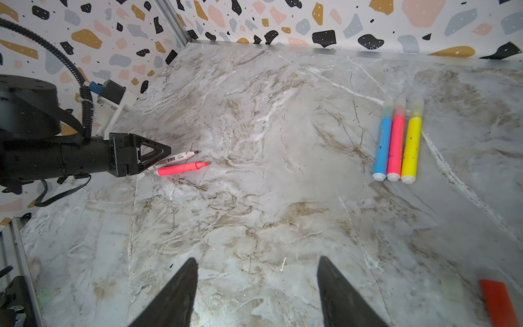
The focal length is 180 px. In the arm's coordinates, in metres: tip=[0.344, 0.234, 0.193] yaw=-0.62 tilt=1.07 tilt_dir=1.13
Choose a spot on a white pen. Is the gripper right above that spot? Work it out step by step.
White pen: at (173, 159)
Spot straight below the gripper: (299, 278)
Gap right in the image ≈ -0.234 m
Gap up in the image ≈ 0.208 m
Image right, in the arm's axes = (cos(yaw), sin(yaw)) = (cos(-0.62), sin(-0.62)) = (0.814, -0.581)
Image up, in the arm's axes = (-sin(yaw), cos(yaw)) = (0.581, 0.814)
Move = gap right × image right + gap up × image up = -0.234 × (0.814, -0.581) + 0.208 × (0.581, 0.814) = (-0.070, 0.305) m
Goal = tip + move = (0.344, 0.234) + (-0.070, 0.305) = (0.274, 0.539) m
Length of the move = √((-0.070)² + 0.305²) = 0.313 m
Lined up (within 0.02 m)? 0.313 ≥ 0.02, so no
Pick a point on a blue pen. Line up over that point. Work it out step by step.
Blue pen: at (385, 125)
Spot straight below the gripper: (299, 278)
Gap right in the image ≈ 0.158 m
Gap up in the image ≈ 0.184 m
Image right, in the arm's axes = (cos(yaw), sin(yaw)) = (cos(-0.62), sin(-0.62)) = (0.814, -0.581)
Image up, in the arm's axes = (-sin(yaw), cos(yaw)) = (0.581, 0.814)
Move = gap right × image right + gap up × image up = 0.158 × (0.814, -0.581) + 0.184 × (0.581, 0.814) = (0.236, 0.058) m
Goal = tip + move = (0.344, 0.234) + (0.236, 0.058) = (0.580, 0.292) m
Length of the move = √(0.236² + 0.058²) = 0.243 m
Lined up before moving (within 0.02 m)? 0.243 ≥ 0.02, so no
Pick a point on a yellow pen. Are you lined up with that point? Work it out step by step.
Yellow pen: at (409, 166)
Spot straight below the gripper: (299, 278)
Gap right in the image ≈ 0.162 m
Gap up in the image ≈ 0.116 m
Image right, in the arm's axes = (cos(yaw), sin(yaw)) = (cos(-0.62), sin(-0.62)) = (0.814, -0.581)
Image up, in the arm's axes = (-sin(yaw), cos(yaw)) = (0.581, 0.814)
Move = gap right × image right + gap up × image up = 0.162 × (0.814, -0.581) + 0.116 × (0.581, 0.814) = (0.199, 0.000) m
Goal = tip + move = (0.344, 0.234) + (0.199, 0.000) = (0.543, 0.234) m
Length of the move = √(0.199² + 0.000²) = 0.199 m
Lined up (within 0.02 m)? 0.199 ≥ 0.02, so no
